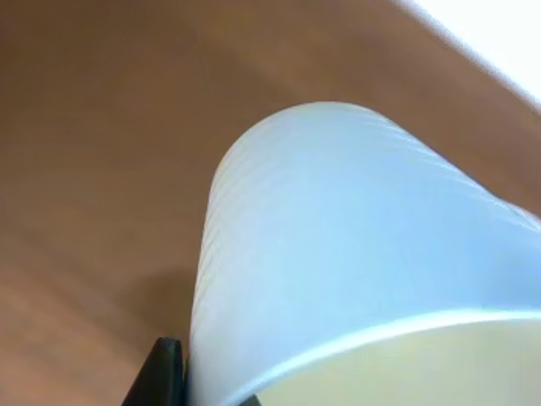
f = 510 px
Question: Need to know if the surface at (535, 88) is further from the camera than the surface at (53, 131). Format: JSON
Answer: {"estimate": true}

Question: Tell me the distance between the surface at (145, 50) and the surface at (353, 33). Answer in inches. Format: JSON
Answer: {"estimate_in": 8.0}

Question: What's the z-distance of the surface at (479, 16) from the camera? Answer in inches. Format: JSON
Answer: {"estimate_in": 19.7}

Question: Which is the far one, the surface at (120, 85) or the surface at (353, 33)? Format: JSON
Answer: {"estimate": "surface at (353, 33)"}

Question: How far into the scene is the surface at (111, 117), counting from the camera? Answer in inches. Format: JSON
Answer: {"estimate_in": 16.5}

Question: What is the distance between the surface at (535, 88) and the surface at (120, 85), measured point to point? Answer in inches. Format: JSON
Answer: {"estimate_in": 16.5}

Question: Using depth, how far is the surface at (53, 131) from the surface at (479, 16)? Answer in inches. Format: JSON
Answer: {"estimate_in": 16.0}

